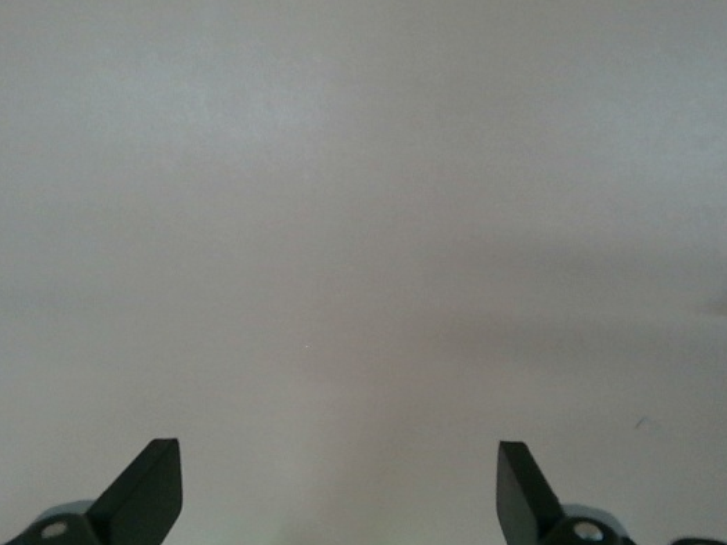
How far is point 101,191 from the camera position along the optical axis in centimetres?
61.7

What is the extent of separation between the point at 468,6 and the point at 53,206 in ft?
1.693

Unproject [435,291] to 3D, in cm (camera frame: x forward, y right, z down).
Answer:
(62.0, 8.3, 2.2)

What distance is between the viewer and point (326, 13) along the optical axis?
56.5cm

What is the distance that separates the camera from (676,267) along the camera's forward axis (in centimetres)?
60.0

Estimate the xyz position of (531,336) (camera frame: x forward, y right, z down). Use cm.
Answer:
(62.5, 19.6, 7.5)

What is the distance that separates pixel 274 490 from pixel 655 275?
1.734ft

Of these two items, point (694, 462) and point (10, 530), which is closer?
point (694, 462)

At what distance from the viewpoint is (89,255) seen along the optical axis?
0.633 metres

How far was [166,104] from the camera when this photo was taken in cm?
59.3

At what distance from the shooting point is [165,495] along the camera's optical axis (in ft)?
0.470

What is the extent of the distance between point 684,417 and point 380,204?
1.467ft

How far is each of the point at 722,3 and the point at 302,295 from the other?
54.4 centimetres

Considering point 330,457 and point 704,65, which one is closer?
point 704,65

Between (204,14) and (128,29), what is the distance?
86 millimetres

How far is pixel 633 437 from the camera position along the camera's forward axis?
64.4cm

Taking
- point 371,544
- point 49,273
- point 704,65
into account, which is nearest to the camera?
point 704,65

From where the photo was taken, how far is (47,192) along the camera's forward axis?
0.620 meters

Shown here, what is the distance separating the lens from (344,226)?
61.0cm

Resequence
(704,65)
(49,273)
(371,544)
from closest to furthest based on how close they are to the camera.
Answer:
(704,65)
(49,273)
(371,544)

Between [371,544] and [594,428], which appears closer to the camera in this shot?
[594,428]

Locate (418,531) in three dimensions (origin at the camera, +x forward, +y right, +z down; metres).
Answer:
(0.683, 0.071, 0.332)

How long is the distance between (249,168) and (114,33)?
203 mm
